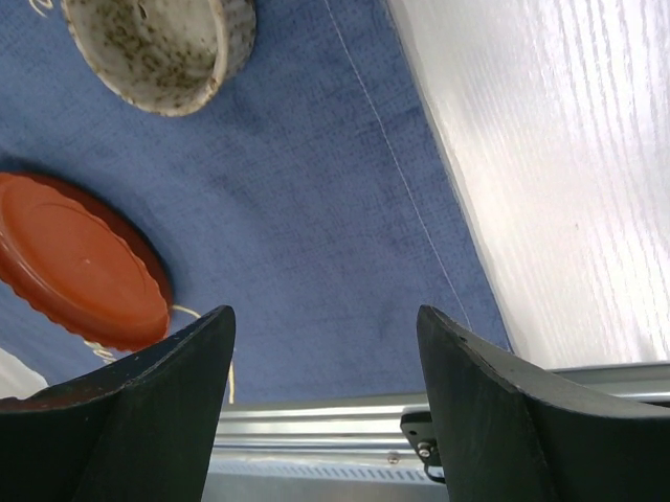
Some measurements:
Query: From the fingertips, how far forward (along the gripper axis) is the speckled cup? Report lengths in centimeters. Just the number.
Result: 12
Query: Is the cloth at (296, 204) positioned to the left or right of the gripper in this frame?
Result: left
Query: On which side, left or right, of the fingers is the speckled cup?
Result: left
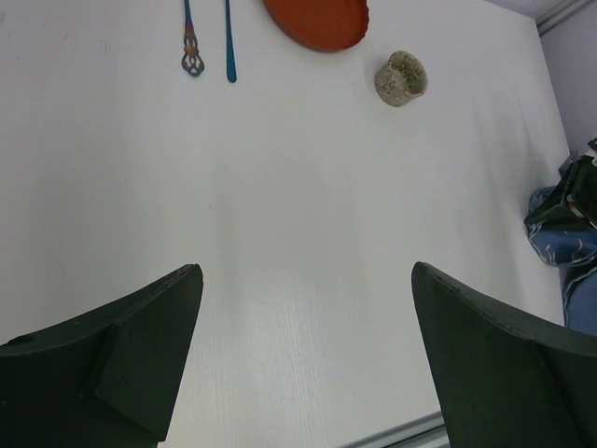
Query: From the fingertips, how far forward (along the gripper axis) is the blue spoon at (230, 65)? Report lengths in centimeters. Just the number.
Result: 35
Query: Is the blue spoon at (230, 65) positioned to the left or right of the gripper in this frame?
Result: left
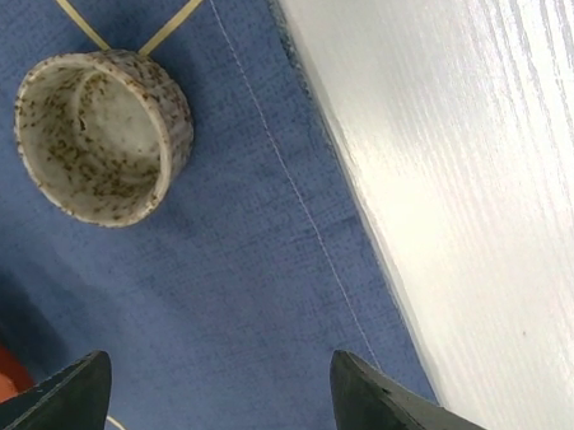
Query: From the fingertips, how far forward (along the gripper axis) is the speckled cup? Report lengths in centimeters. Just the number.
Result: 13
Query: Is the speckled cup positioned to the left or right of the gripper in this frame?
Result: left
